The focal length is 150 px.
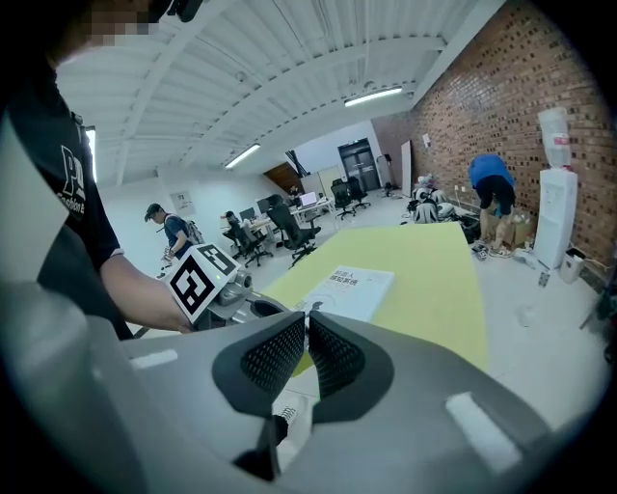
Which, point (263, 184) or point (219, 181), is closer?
point (219, 181)

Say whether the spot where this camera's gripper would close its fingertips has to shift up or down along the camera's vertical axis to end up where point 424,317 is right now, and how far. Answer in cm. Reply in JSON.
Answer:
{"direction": "down", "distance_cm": 8.5}

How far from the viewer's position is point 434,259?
13.11 inches

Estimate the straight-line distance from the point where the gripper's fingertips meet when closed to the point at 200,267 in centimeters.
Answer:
12.8

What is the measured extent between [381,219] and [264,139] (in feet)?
12.099

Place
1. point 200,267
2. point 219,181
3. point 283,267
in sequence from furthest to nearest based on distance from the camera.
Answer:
point 219,181
point 283,267
point 200,267

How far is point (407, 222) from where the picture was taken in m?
2.407

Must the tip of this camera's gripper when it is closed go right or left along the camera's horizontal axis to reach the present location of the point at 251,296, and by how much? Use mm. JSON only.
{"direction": "left", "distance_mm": 84}

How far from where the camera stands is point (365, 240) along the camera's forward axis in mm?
609

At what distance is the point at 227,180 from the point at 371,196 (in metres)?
5.269

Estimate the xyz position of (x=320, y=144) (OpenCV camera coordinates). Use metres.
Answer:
(0.425, -3.589, 4.770)

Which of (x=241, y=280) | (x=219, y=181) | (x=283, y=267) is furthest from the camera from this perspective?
(x=219, y=181)

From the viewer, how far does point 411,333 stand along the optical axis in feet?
0.634

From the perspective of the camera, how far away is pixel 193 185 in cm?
293.1

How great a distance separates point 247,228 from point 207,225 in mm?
1389

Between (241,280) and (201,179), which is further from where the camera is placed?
(201,179)

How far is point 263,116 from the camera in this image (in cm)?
245.2

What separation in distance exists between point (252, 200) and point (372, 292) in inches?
207.87

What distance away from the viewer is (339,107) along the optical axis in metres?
2.762

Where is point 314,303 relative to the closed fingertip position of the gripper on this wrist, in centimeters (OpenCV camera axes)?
(2.1, 10.0, 24.0)

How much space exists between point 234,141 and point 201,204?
1788 millimetres

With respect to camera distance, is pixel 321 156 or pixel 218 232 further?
pixel 321 156

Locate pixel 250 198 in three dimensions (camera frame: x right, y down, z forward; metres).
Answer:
(-2.068, -1.538, 4.819)

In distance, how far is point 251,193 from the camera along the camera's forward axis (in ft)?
16.090

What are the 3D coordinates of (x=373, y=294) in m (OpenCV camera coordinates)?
(0.147, 0.120, 0.306)

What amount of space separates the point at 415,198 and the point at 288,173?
13.656 ft

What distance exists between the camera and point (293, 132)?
3431 mm
